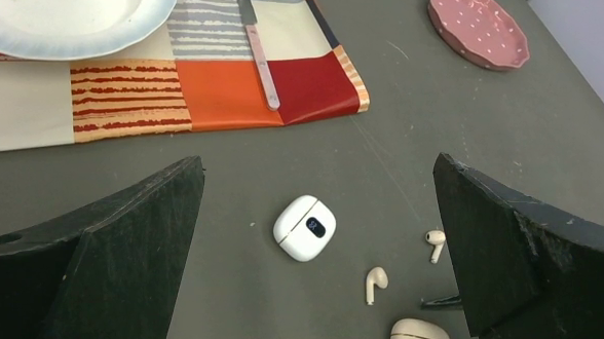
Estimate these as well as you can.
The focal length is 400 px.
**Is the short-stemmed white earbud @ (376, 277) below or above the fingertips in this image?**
below

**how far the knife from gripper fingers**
about 363 millimetres

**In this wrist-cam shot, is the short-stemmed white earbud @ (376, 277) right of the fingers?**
yes

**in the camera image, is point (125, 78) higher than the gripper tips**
yes

